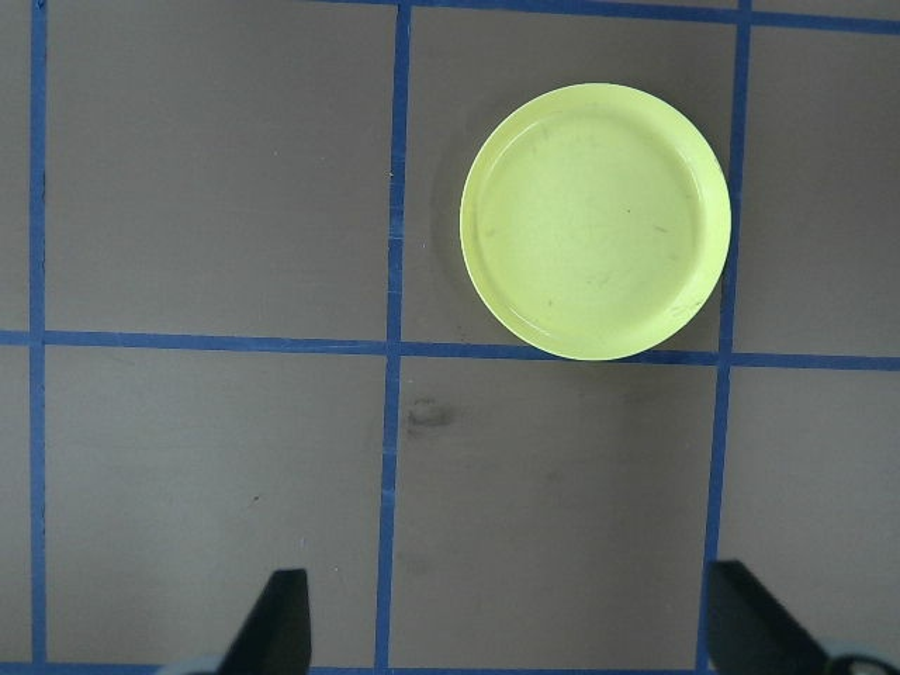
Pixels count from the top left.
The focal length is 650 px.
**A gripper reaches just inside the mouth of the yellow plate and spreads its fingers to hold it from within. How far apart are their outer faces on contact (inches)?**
Approx. 6.8 inches

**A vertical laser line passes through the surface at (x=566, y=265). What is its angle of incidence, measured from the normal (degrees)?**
Approx. 1 degree

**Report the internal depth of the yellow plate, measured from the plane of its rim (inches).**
Approx. 0.5 inches

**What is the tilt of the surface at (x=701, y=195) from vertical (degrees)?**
Approx. 62 degrees

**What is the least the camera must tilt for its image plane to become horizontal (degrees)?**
Approx. 5 degrees

